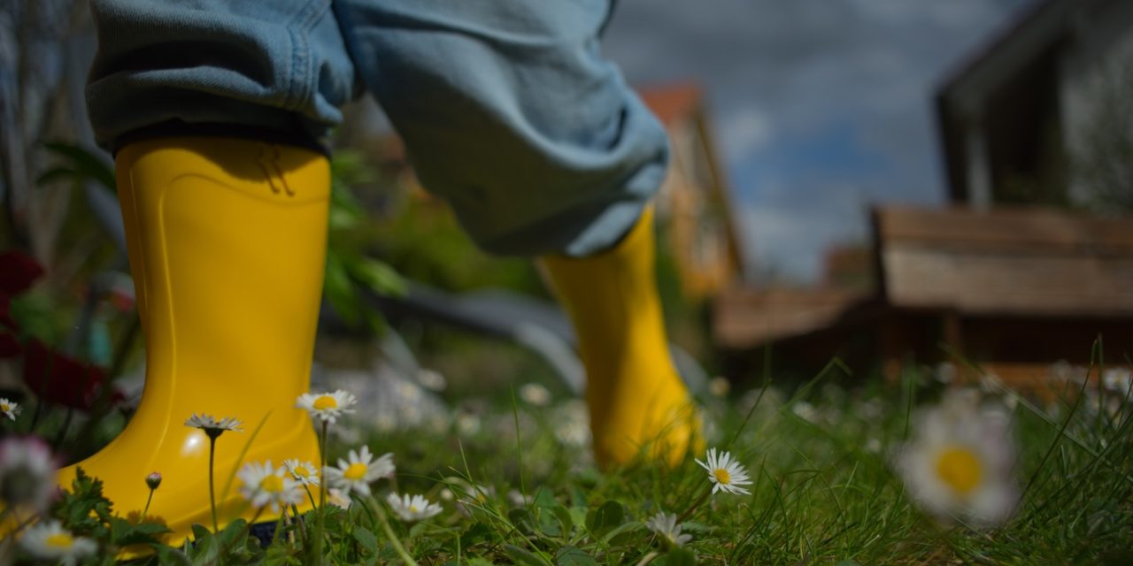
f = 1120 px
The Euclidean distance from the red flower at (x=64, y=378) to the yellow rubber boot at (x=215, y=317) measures 13.2 centimeters.
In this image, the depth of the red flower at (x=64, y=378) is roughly 61.1 centimeters.
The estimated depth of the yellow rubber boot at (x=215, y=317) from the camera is 54.0 centimeters.
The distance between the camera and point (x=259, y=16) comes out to 54.2 centimeters.
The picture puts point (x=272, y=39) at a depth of 53.6 centimeters.
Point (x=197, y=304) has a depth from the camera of 53.8 centimeters.
